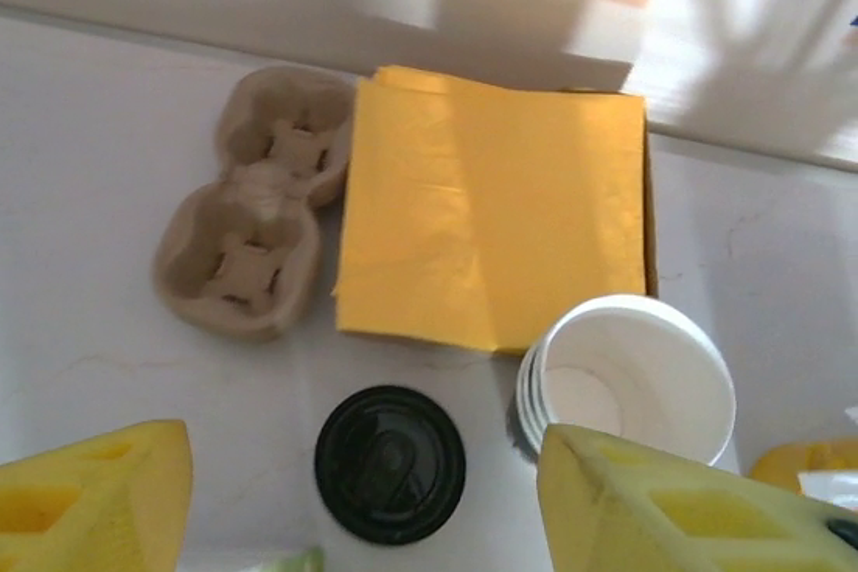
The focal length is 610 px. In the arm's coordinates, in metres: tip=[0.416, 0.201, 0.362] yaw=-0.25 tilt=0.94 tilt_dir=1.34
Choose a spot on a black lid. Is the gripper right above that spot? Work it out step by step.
Black lid: at (389, 451)
Where the gripper would land: (372, 518)
Offset right in the image ≈ 0.010 m
Offset up in the image ≈ 0.038 m
Image right, in the arm's axes = (cos(yaw), sin(yaw)) = (cos(-0.25), sin(-0.25)) = (0.969, -0.247)
Image up, in the arm's axes = (-sin(yaw), cos(yaw)) = (0.247, 0.969)
Move = offset right × image right + offset up × image up = 0.010 × (0.969, -0.247) + 0.038 × (0.247, 0.969) = (0.019, 0.034) m
Goal = tip + move = (0.416, 0.201) + (0.019, 0.034) = (0.435, 0.235) m
Distance to move = √(0.019² + 0.034²) = 0.039 m
Lined up (within 0.02 m)? 0.039 ≥ 0.02, so no
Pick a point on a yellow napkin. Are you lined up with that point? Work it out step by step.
Yellow napkin: at (493, 218)
Where the gripper would land: (372, 518)
Offset right in the image ≈ 0.085 m
Offset up in the image ≈ 0.194 m
Image right, in the arm's axes = (cos(yaw), sin(yaw)) = (cos(-0.25), sin(-0.25)) = (0.969, -0.247)
Image up, in the arm's axes = (-sin(yaw), cos(yaw)) = (0.247, 0.969)
Move = offset right × image right + offset up × image up = 0.085 × (0.969, -0.247) + 0.194 × (0.247, 0.969) = (0.130, 0.167) m
Goal = tip + move = (0.416, 0.201) + (0.130, 0.167) = (0.546, 0.368) m
Distance to move = √(0.130² + 0.167²) = 0.212 m
Lined up (within 0.02 m)? 0.212 ≥ 0.02, so no
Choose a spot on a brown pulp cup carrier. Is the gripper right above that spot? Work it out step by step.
Brown pulp cup carrier: at (238, 252)
Where the gripper would land: (372, 518)
Offset right in the image ≈ -0.101 m
Offset up in the image ≈ 0.182 m
Image right, in the arm's axes = (cos(yaw), sin(yaw)) = (cos(-0.25), sin(-0.25)) = (0.969, -0.247)
Image up, in the arm's axes = (-sin(yaw), cos(yaw)) = (0.247, 0.969)
Move = offset right × image right + offset up × image up = -0.101 × (0.969, -0.247) + 0.182 × (0.247, 0.969) = (-0.053, 0.201) m
Goal = tip + move = (0.416, 0.201) + (-0.053, 0.201) = (0.363, 0.402) m
Distance to move = √((-0.053)² + 0.201²) = 0.208 m
Lined up (within 0.02 m)? 0.208 ≥ 0.02, so no
